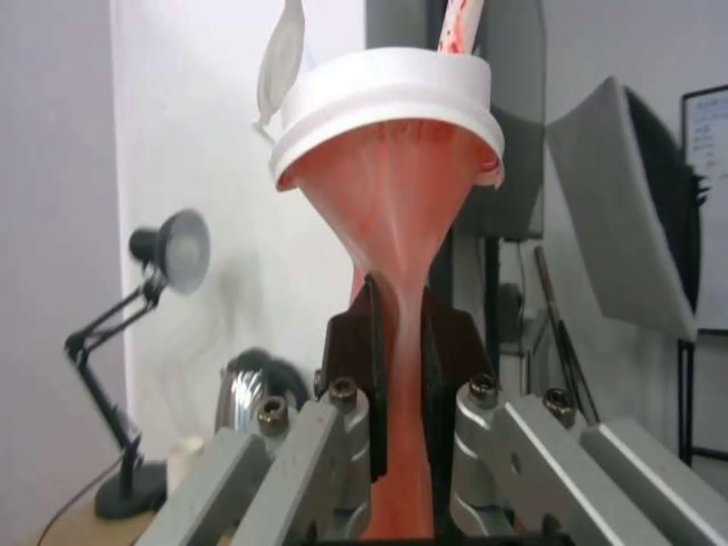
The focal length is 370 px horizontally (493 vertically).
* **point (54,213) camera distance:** 99.4 cm
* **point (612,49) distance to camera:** 215.9 cm
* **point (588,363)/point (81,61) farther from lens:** Point (588,363)
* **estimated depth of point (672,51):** 201.1 cm
